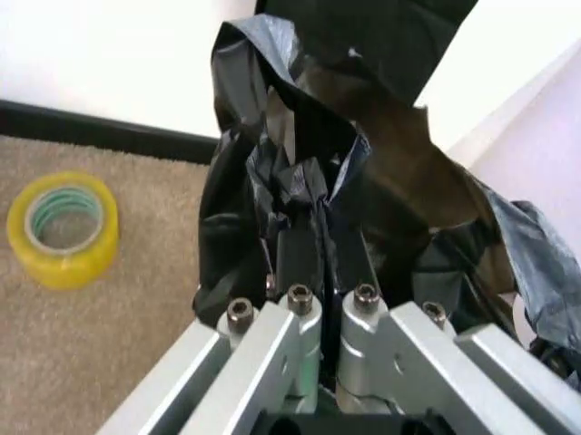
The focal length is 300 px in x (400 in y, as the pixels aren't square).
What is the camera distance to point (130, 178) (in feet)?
1.603

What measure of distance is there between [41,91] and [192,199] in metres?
0.234

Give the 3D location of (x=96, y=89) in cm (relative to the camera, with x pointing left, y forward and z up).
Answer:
(27.1, 40.8, 13.8)

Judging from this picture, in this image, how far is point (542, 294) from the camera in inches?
9.38

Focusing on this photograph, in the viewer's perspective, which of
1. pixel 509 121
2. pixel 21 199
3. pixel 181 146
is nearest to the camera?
pixel 21 199

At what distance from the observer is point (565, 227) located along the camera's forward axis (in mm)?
601

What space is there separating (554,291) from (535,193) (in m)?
0.535

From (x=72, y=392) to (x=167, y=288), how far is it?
0.471 ft

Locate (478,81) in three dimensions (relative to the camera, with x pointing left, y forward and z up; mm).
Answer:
(-360, 556, 199)

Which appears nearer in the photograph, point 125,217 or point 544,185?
point 125,217

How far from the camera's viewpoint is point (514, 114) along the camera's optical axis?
64.2 cm

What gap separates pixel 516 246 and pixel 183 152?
0.477 meters

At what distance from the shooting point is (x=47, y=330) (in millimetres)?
364

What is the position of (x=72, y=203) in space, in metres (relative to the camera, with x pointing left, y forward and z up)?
(0.317, 0.423, 0.018)

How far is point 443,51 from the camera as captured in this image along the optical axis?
45.8 cm

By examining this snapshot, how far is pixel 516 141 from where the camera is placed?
2.240 feet

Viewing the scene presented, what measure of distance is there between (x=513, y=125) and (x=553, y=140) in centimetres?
7.6

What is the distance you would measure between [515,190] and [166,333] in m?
0.772

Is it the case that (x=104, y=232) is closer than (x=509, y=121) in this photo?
Yes

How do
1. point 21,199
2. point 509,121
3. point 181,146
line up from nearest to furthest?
point 21,199 → point 181,146 → point 509,121

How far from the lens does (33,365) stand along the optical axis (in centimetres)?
34.5

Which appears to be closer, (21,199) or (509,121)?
(21,199)

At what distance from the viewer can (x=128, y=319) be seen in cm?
40.4
